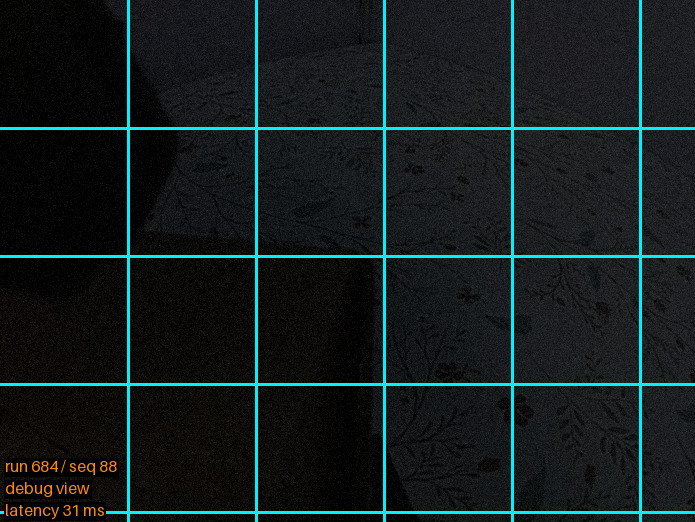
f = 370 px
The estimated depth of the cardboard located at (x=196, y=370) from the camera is 56 mm.
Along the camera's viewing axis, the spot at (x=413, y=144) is 318 mm out.
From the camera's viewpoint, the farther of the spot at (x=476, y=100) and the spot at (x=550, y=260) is the spot at (x=476, y=100).
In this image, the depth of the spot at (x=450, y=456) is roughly 133 mm.
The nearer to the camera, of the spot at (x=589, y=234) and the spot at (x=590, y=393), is the spot at (x=590, y=393).
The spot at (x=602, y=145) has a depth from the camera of 351 mm.
